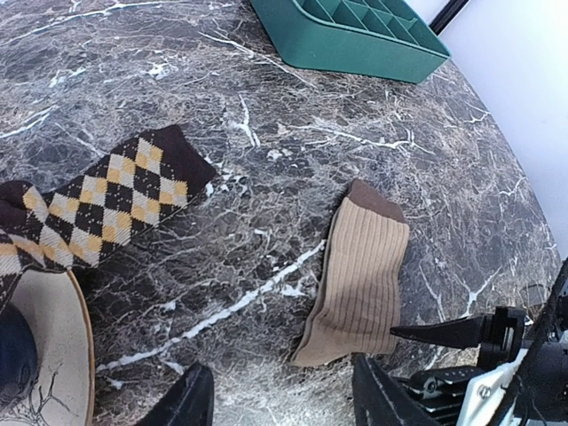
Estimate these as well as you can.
Q1. Depth of the spot at pixel (381, 206) from the viewer, in inches?
A1. That's 12 inches.

Q2. Tell me if the tan sock @ (359, 284) is farther away than the diamond-check sock @ (106, 204).
A2. yes

Q3. Can you tell me whether the spot at pixel (239, 171) or the cream dish @ (49, 355) is closer to the camera?
A3. It's the cream dish @ (49, 355).

Q4. is the spot at pixel (370, 355) closer than 7 inches to the camera
A4. no

Q5. The spot at pixel (111, 295) and the spot at pixel (483, 390): which of them is farther from the lens?
A5. The spot at pixel (111, 295), I'd say.

Q6. What is the depth value of the spot at pixel (237, 224), in inches?
A6. Its depth is about 10 inches.

Q7. Depth reading at the spot at pixel (64, 188), in inches?
A7. Approximately 8 inches.

